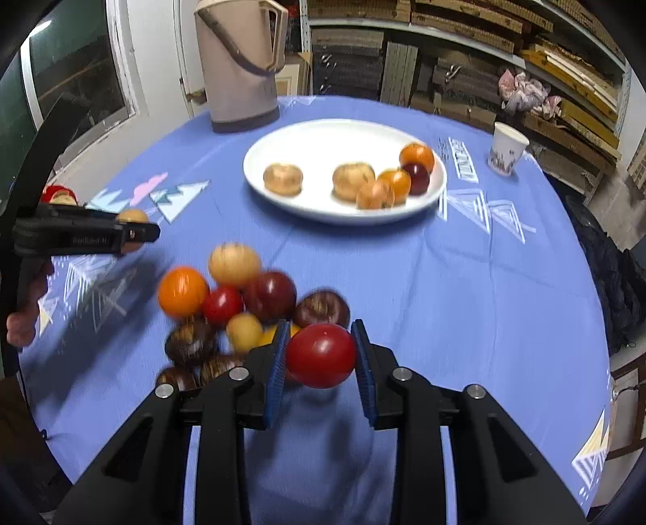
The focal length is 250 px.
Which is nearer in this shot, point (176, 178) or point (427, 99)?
point (176, 178)

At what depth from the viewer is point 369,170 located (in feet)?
0.80

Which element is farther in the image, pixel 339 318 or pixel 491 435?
pixel 339 318

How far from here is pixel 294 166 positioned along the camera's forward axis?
26.3 centimetres

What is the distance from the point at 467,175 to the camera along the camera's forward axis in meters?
0.33

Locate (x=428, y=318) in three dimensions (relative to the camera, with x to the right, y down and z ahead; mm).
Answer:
(91, 44, 190)

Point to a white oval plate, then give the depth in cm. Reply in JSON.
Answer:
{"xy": [282, 145], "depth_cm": 34.4}

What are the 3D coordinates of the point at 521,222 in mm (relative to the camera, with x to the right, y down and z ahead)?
(290, -62, 264)

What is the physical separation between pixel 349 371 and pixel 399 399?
3.4 centimetres

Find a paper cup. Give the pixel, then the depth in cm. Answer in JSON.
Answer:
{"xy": [507, 149], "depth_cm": 30.1}

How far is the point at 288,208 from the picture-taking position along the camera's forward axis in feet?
0.77

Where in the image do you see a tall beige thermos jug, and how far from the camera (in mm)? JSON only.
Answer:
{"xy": [242, 61], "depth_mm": 313}

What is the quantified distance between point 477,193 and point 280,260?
0.29 m

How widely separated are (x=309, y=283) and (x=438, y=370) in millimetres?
130

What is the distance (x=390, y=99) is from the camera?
3.624ft

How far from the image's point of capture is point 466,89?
2.784ft

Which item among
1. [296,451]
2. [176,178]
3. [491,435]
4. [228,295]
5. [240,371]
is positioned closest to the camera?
[491,435]

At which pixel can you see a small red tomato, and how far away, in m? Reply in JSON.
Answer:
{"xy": [321, 356], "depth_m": 0.092}

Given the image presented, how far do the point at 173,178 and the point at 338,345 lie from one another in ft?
1.30

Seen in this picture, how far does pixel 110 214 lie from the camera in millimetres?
178

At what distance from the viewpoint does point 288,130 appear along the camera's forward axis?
35.0 centimetres
